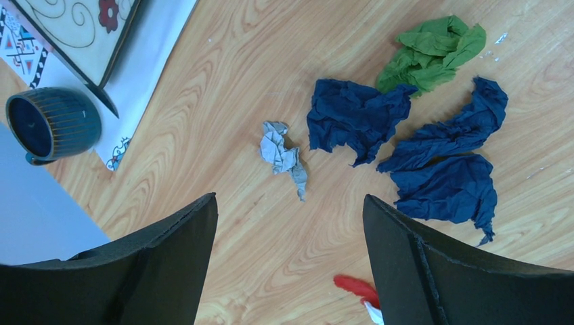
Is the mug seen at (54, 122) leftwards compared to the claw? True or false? true
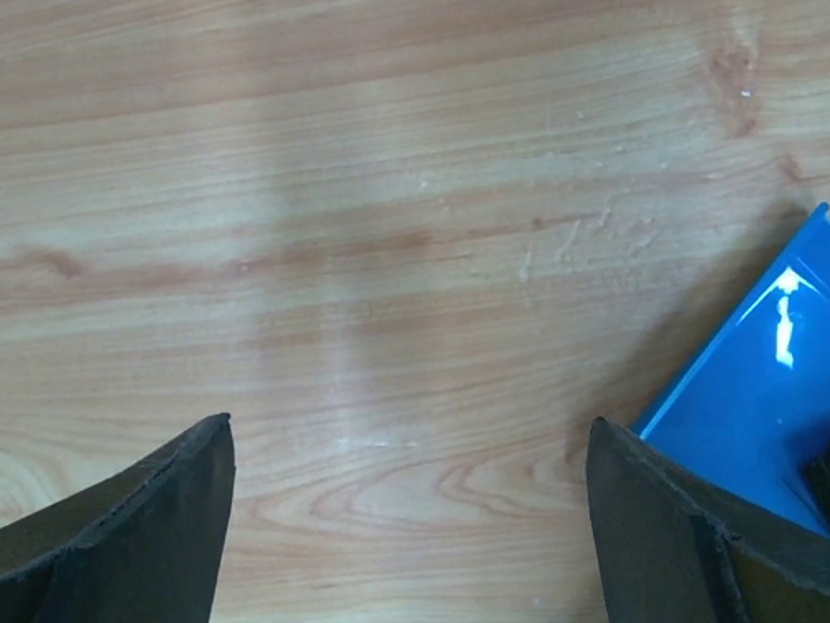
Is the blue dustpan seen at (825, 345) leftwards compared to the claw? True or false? false
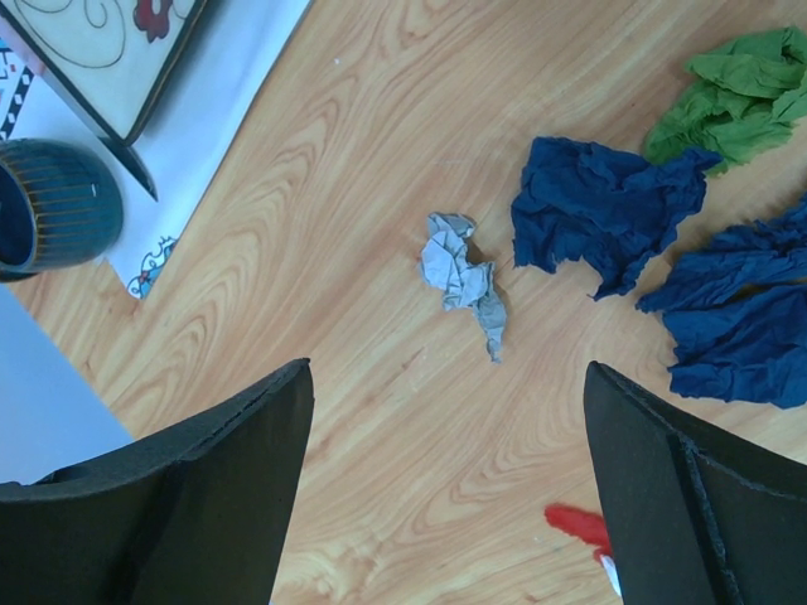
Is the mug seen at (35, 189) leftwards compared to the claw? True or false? true
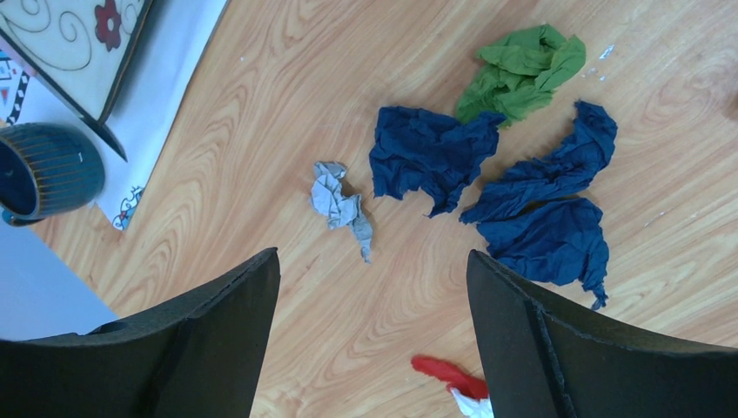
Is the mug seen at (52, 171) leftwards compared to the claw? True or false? true
